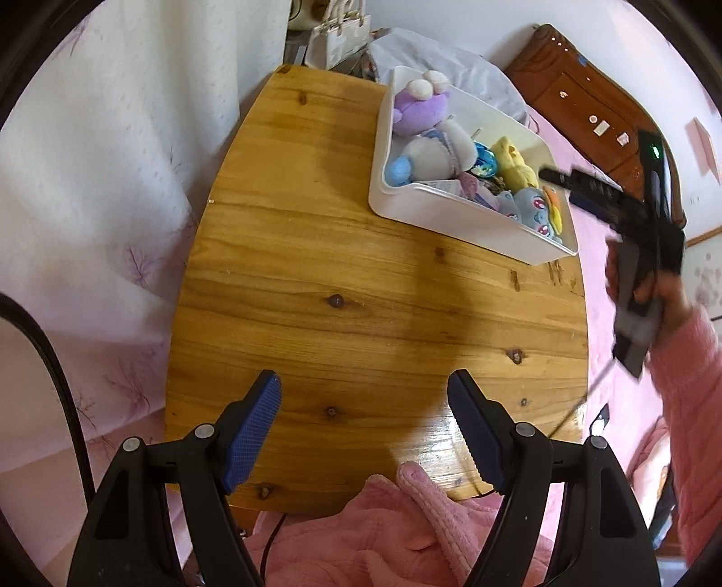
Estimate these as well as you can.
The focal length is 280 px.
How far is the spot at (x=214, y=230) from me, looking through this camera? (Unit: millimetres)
260 mm.

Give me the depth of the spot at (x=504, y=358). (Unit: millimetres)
316 mm.

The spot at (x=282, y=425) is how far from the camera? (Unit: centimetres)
23.4 cm.

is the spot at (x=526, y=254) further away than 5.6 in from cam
Yes.

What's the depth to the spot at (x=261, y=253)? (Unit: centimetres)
26.8 cm.

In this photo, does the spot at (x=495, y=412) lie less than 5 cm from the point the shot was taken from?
No.

